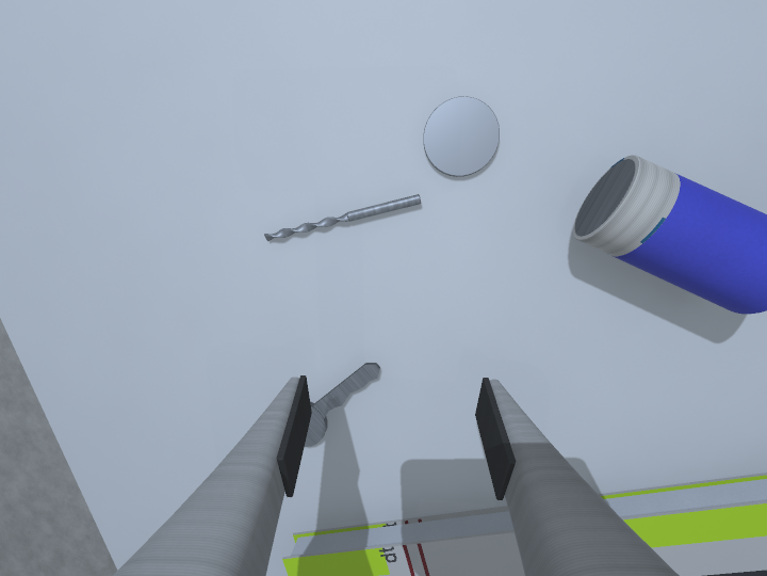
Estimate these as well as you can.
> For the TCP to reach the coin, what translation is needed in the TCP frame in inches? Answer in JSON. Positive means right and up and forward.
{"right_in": 0.8, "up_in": 2.8, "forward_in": 1.8}
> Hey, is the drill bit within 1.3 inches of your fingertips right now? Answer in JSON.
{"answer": false}
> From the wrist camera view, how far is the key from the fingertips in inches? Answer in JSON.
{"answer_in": 1.3}
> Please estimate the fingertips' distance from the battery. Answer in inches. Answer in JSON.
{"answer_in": 3.5}
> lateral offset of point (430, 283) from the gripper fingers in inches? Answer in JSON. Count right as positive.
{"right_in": 0.5}
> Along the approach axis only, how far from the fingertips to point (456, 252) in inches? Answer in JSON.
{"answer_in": 1.3}
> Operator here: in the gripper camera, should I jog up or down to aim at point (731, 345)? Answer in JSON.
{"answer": "up"}
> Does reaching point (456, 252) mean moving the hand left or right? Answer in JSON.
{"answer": "right"}
